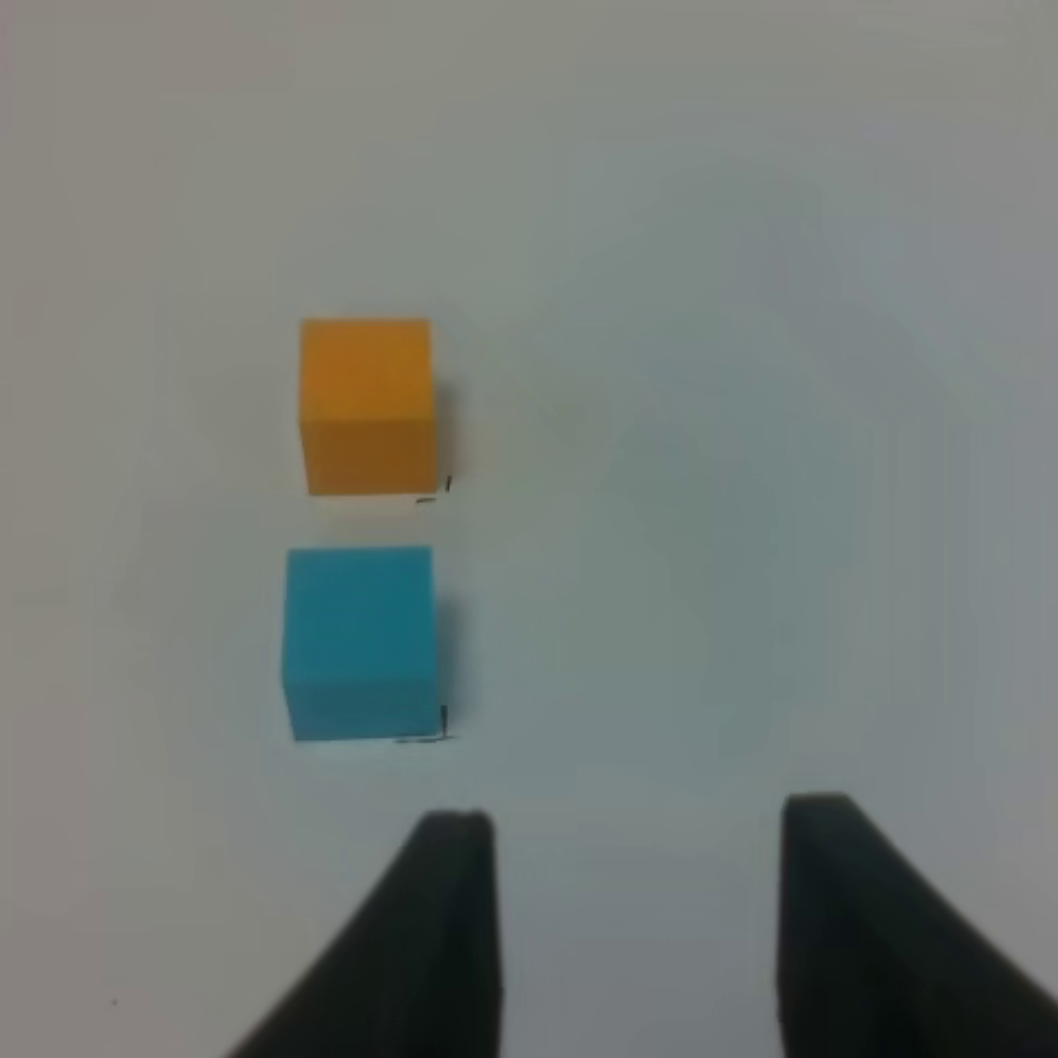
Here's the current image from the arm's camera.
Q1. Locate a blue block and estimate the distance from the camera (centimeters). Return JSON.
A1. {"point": [362, 642], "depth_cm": 35.5}

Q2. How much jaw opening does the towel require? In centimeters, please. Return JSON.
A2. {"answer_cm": null}

